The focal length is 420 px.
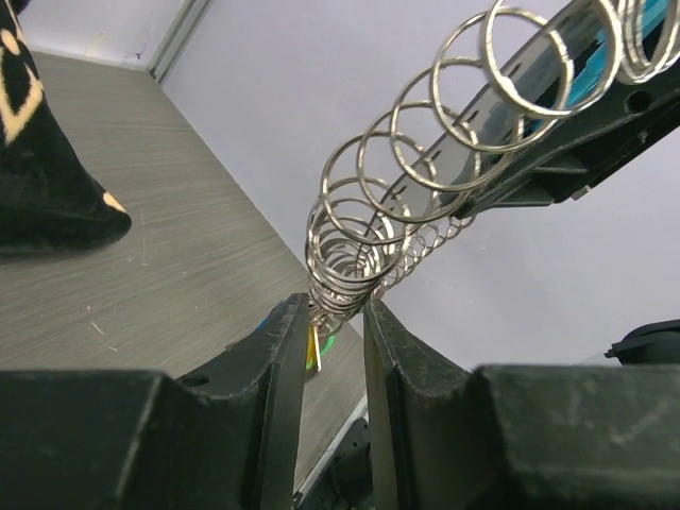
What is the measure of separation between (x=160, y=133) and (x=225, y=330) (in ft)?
1.26

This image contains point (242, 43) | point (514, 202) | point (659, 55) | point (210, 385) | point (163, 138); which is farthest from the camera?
point (242, 43)

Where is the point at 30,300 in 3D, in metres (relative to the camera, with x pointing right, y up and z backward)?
(-0.295, -0.041, -0.392)

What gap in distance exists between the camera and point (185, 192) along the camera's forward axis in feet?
2.14

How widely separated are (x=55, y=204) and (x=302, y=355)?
368 millimetres

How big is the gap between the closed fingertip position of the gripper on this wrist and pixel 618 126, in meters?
0.15

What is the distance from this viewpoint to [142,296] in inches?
18.93

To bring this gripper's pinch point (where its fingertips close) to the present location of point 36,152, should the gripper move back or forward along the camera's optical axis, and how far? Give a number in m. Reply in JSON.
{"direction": "forward", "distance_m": 0.198}

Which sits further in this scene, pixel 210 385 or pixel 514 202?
pixel 514 202

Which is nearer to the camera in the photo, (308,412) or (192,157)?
(308,412)

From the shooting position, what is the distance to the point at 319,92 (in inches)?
28.58

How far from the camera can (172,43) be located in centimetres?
80.1

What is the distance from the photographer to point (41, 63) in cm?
60.6

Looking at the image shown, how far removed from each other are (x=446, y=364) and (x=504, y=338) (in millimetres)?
685

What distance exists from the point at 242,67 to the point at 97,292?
0.52 m

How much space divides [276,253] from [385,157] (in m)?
0.25

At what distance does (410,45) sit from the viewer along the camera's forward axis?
65.0cm

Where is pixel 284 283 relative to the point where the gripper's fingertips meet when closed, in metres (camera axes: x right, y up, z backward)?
(-0.089, -0.026, -0.533)

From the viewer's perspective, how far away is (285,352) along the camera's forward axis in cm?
9.3

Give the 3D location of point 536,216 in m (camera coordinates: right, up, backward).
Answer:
(0.303, 0.063, -0.642)

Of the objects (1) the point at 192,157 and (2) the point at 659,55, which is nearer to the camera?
(2) the point at 659,55

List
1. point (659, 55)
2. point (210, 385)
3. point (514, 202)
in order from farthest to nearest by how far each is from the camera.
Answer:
1. point (514, 202)
2. point (659, 55)
3. point (210, 385)

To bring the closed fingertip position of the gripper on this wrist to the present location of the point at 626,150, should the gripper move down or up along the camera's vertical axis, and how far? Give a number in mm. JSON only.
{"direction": "up", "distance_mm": 66}

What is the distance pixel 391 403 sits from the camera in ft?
0.24

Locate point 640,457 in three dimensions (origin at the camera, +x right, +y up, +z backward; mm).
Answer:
(22, -15, -31)

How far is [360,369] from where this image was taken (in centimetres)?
68.0

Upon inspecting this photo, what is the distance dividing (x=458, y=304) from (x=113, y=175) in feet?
1.88
